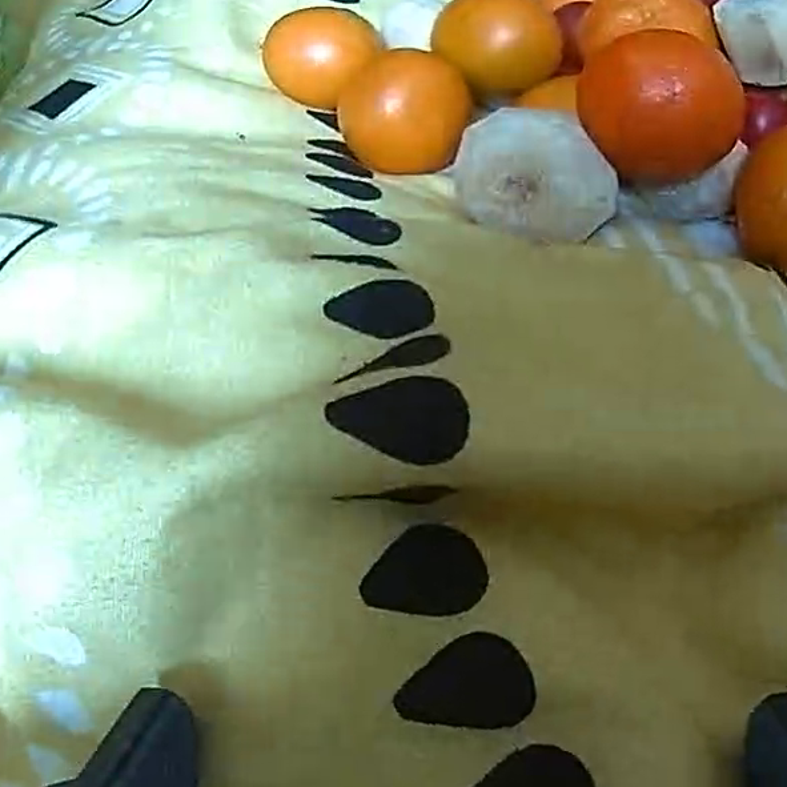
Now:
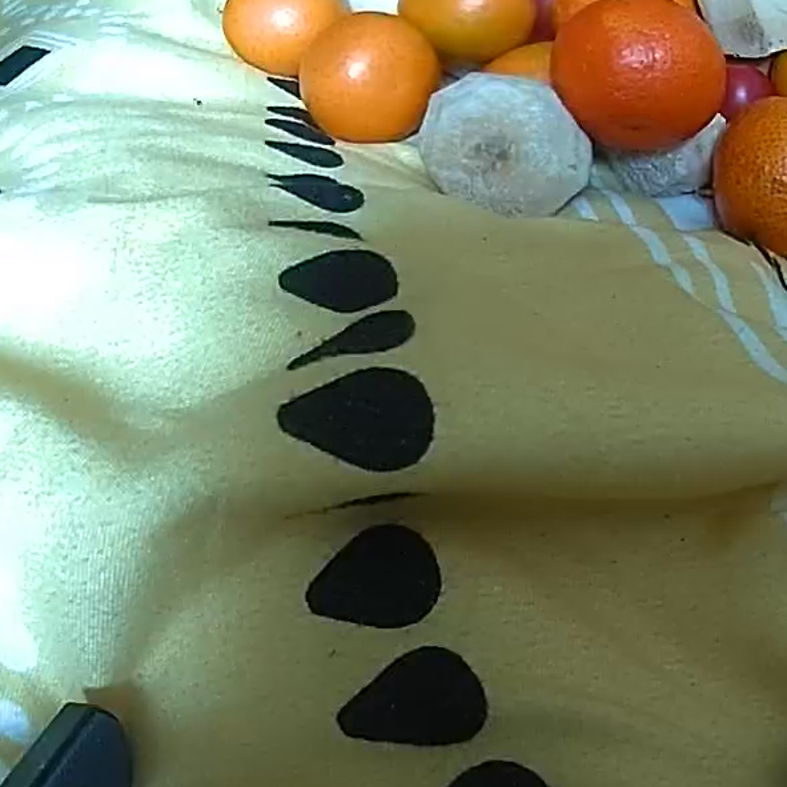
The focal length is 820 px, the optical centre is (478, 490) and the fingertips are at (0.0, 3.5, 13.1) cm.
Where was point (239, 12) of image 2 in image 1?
[277, 48]
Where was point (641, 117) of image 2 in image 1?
[663, 149]
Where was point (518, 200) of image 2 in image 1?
[549, 230]
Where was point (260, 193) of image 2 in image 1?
[303, 227]
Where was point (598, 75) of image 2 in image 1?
[622, 109]
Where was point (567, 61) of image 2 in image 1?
[593, 95]
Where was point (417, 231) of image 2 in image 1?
[452, 260]
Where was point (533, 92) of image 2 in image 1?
[561, 126]
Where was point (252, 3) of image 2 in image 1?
[290, 39]
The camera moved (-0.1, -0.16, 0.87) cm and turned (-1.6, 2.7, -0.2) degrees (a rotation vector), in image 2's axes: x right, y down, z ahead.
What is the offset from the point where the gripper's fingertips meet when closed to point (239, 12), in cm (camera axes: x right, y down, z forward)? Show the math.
Match in image 1: (277, 48)
Lens distortion: too large to triangulate
Estimated depth ≈ 20.4 cm
Right of the camera ≈ -7.0 cm
Down from the camera ≈ -14.1 cm
Offset = (right, down, depth) − fingertips = (-7.0, -14.1, 20.4) − (0.0, 3.5, 13.1) = (-7.0, -17.6, 7.3) cm
Would closing now pinch that exact spot? no
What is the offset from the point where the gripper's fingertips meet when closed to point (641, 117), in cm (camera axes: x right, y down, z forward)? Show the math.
Match in image 1: (663, 149)
Lens distortion: too large to triangulate
Estimated depth ≈ 16.9 cm
Right of the camera ≈ 3.7 cm
Down from the camera ≈ -8.4 cm
Offset = (right, down, depth) − fingertips = (3.7, -8.4, 16.9) − (0.0, 3.5, 13.1) = (3.7, -11.9, 3.8) cm
Would closing now pinch that exact spot? no
